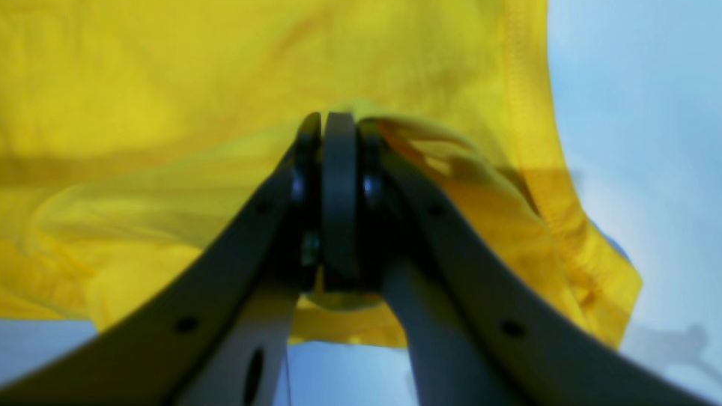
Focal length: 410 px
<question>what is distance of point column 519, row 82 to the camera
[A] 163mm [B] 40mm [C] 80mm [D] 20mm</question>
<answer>A</answer>
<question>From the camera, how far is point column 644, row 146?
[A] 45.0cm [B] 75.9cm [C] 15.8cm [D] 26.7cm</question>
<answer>C</answer>
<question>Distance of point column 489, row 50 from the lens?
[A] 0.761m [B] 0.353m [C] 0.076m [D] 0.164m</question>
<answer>D</answer>
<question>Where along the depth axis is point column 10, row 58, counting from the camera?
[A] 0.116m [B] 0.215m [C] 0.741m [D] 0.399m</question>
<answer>B</answer>
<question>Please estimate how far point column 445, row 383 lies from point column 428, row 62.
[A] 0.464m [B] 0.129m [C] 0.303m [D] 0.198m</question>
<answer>B</answer>
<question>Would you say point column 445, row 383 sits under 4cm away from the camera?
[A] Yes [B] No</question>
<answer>B</answer>
